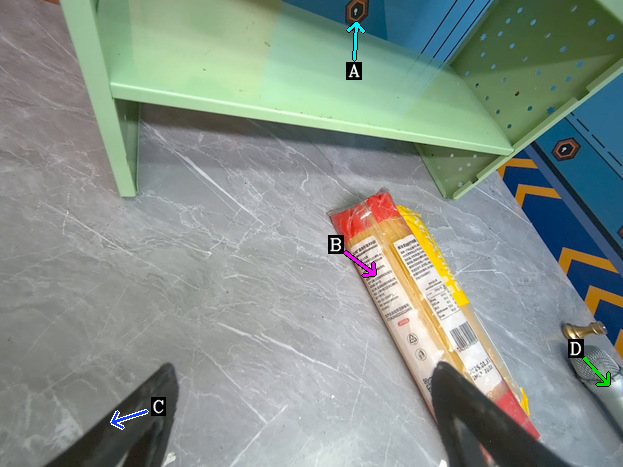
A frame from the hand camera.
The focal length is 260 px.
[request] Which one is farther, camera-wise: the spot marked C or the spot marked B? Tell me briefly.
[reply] The more distant is the spot marked B.
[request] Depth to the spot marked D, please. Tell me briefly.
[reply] About 366 millimeters from the camera.
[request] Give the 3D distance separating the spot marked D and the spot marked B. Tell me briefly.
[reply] About 363 millimeters, straight-line.
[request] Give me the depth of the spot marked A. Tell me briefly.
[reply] 487 millimeters, roughly.
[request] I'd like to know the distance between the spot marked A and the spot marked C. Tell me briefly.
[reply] I'd say 605 millimeters.
